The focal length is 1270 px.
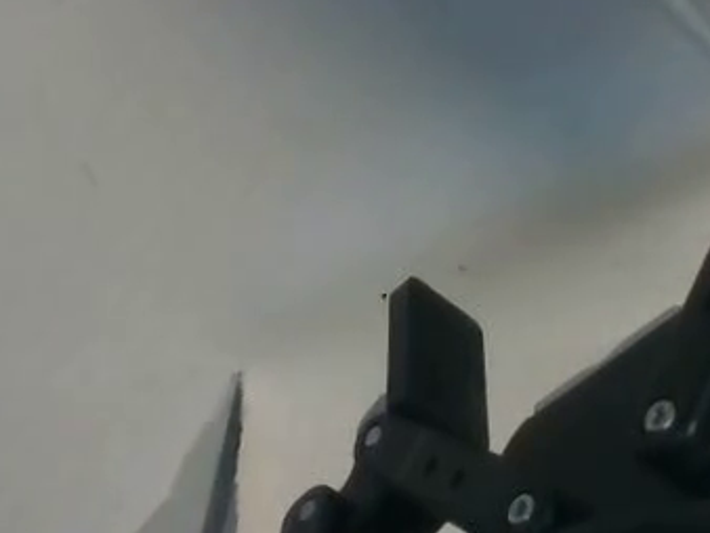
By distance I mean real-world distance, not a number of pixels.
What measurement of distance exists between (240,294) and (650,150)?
176mm

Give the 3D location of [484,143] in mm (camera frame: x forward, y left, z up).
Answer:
(509, -51, 49)

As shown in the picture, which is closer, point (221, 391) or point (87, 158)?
point (87, 158)

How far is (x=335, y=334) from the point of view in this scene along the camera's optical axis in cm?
52.8

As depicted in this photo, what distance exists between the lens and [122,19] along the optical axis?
47.9cm

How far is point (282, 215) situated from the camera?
51.0 cm

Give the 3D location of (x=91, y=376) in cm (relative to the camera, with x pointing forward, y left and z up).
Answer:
(52.2, 10.6, -4.5)

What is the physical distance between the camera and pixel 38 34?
47.8cm

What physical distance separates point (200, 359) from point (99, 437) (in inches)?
2.10

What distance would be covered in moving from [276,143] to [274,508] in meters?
0.159

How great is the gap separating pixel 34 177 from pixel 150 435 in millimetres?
116

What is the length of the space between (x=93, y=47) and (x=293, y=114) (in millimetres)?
76

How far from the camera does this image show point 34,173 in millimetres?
494

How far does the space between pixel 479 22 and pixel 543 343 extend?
0.138 m

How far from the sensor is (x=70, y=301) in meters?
0.511

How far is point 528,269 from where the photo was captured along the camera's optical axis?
52.9 cm

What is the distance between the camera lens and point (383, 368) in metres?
0.536

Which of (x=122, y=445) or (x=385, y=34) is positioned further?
(x=122, y=445)

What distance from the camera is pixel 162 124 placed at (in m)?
0.493

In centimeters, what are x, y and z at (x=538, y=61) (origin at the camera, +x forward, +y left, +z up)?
(50.2, -7.2, 8.0)
